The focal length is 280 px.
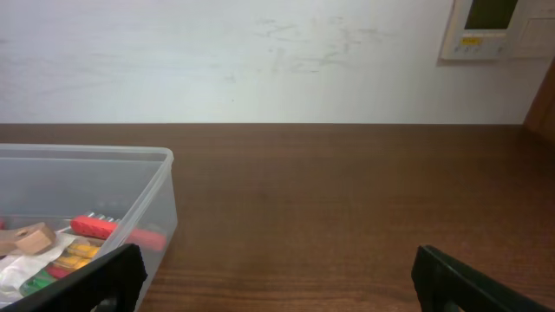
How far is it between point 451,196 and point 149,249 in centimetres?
39.6

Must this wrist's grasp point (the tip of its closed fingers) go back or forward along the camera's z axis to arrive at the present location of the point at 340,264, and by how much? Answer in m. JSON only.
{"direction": "forward", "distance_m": 0.202}

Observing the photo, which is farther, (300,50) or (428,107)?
(428,107)

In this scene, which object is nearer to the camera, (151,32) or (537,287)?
(537,287)

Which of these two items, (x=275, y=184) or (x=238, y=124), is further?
(x=238, y=124)

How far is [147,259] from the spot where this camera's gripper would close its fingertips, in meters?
0.210

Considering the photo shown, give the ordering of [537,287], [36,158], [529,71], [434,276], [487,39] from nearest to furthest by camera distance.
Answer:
1. [434,276]
2. [537,287]
3. [36,158]
4. [487,39]
5. [529,71]

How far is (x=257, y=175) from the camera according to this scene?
443mm

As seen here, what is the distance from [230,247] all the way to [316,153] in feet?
0.826

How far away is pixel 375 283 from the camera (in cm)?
27.7

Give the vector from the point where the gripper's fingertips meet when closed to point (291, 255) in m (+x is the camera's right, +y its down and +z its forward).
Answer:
(0.019, 0.075, 0.212)

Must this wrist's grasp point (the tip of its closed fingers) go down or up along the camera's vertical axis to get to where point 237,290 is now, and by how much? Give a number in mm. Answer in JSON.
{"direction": "down", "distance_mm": 96}

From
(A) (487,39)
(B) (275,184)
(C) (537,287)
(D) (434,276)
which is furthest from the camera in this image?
(A) (487,39)

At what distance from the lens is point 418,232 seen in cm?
33.8

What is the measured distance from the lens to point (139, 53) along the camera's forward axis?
55.8 centimetres

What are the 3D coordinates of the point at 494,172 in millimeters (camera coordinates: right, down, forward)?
(360, 29, 457)

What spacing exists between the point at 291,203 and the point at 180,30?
1.301 ft

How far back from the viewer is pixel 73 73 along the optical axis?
57.6 cm

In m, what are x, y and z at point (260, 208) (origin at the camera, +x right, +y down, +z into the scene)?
(-0.019, 0.071, 0.375)

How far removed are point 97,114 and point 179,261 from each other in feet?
1.577

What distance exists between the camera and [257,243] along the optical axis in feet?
1.051

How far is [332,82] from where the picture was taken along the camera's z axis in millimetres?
587

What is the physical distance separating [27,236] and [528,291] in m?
0.469

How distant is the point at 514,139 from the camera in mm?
563

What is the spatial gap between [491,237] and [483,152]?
9.83 inches

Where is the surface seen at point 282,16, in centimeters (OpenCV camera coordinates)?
(1.4, -25.9, 52.6)

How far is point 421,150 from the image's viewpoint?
20.47 inches
